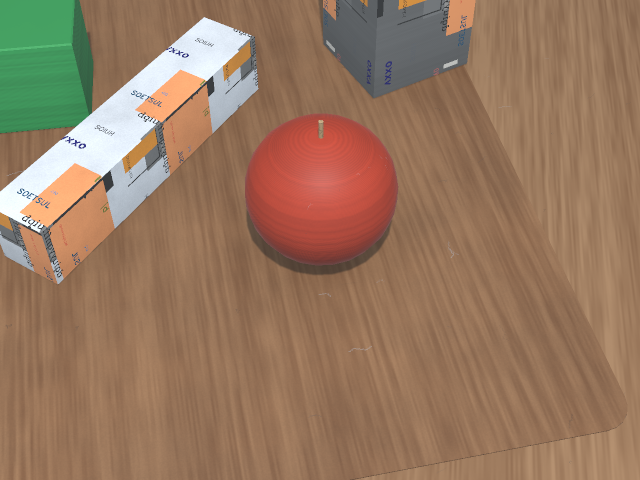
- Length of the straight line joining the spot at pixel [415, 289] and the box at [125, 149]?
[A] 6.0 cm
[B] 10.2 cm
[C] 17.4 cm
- C
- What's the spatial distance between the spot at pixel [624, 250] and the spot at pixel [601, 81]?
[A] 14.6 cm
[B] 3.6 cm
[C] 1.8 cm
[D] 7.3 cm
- A
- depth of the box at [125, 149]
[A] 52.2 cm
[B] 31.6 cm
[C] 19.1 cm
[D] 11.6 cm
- A
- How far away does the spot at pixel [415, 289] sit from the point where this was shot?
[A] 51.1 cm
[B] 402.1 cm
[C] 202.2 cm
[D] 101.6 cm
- A
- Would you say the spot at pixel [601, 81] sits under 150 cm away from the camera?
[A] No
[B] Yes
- B
